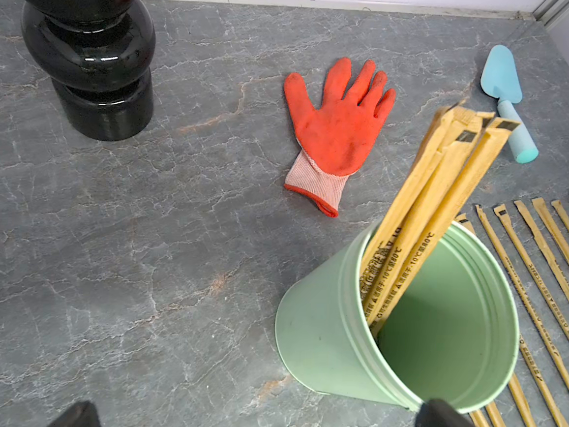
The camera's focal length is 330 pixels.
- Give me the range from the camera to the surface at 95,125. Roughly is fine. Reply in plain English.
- Looking through the camera, the surface at 95,125 is about 31 cm away.
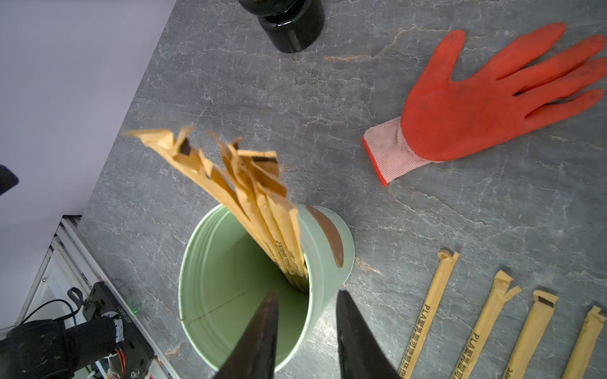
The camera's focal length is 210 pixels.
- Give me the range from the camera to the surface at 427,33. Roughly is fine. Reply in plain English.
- Looking through the camera, the surface at 427,33 is about 26 cm away.
